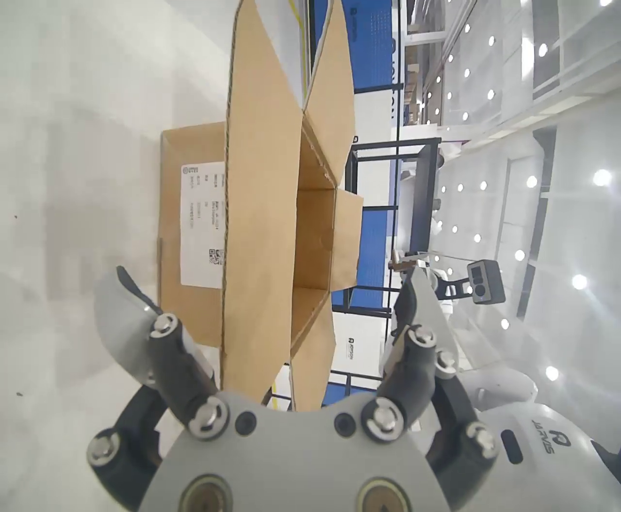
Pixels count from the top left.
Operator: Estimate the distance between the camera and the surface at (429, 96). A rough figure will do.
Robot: Looks like 465 centimeters.
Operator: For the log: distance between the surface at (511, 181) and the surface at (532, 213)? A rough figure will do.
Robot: Just about 77 centimeters.
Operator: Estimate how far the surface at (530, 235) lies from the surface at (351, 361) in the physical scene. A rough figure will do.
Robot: My estimate is 454 centimeters.
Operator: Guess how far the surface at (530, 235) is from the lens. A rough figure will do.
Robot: I'd say 449 centimeters.
